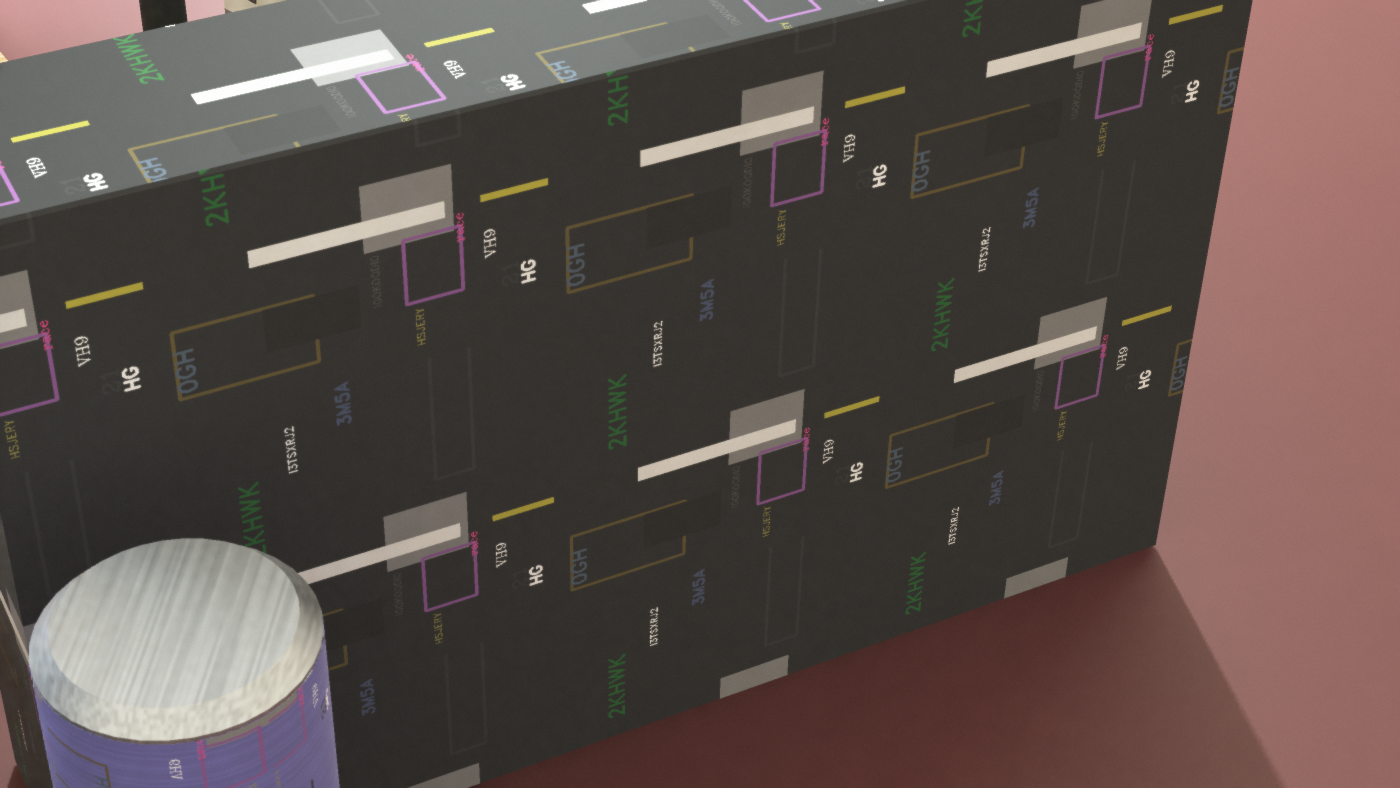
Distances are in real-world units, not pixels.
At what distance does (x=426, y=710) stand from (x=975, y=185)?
0.576 feet

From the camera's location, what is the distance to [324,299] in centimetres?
49.8

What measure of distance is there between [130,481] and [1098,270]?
0.239 metres

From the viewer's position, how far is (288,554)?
0.532 meters

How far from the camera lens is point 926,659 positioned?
641mm

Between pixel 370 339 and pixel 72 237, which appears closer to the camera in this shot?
pixel 72 237

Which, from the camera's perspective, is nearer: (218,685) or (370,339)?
(218,685)

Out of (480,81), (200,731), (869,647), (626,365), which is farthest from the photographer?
(869,647)

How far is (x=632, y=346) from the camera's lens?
21.44 inches

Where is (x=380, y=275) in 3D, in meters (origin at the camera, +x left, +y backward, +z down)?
(0.064, -0.501, -0.024)

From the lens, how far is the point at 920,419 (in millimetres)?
603

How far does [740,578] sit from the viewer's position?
0.605m

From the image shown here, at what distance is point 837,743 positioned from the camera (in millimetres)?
617

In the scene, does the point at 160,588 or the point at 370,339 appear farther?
the point at 370,339

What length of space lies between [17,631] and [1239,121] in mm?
489

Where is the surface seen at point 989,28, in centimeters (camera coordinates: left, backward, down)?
(-6.3, -54.1, -7.9)

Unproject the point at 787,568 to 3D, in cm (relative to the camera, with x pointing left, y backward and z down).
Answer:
(-2.1, -61.1, 4.3)

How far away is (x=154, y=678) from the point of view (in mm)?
440

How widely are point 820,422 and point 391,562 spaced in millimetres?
108

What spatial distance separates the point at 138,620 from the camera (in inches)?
17.78

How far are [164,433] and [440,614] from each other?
0.092m

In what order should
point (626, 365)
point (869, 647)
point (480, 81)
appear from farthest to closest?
point (869, 647) > point (626, 365) > point (480, 81)

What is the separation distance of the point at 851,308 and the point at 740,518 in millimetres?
60
